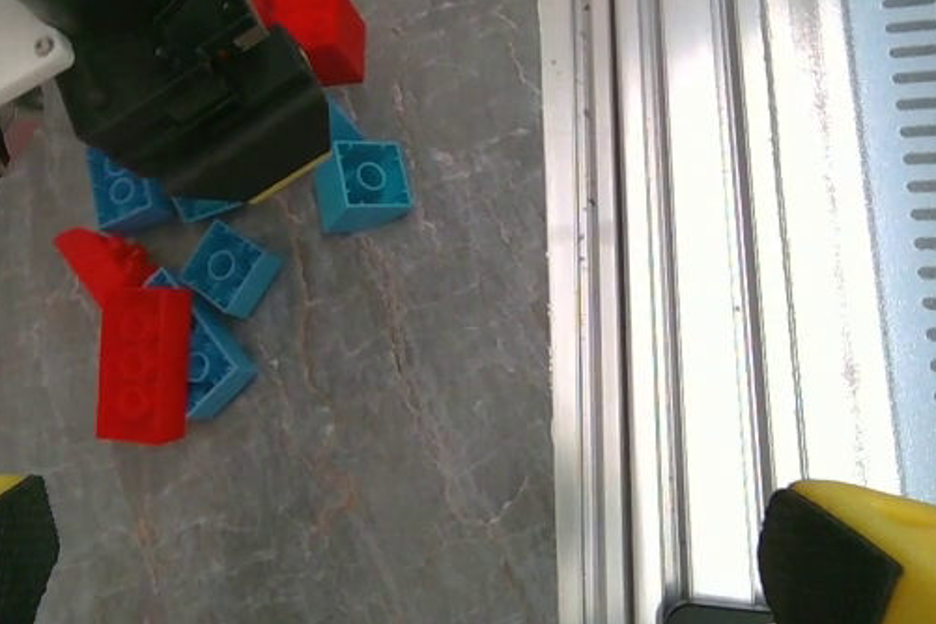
Question: Rotate the picture 90 degrees clockwise. Does the long red lego at pixel (148, 320) end up above or below the blue brick at pixel (363, 189)?
Answer: above

Question: If you scatter-plot the objects' pixel coordinates on matplotlib's default y-up axes without inverting them, which of the long red lego at pixel (148, 320) or the blue brick at pixel (363, 189) is plotted higher?
Answer: the long red lego

Question: If you cut the photo vertically between the long red lego at pixel (148, 320) and the blue brick at pixel (363, 189), would the blue brick at pixel (363, 189) be on the left-hand piece?
Answer: no

Question: A scanner reads this picture one horizontal line at a time, beginning with the bottom line. Which of the long red lego at pixel (148, 320) or the blue brick at pixel (363, 189) does it reach first?
Answer: the long red lego

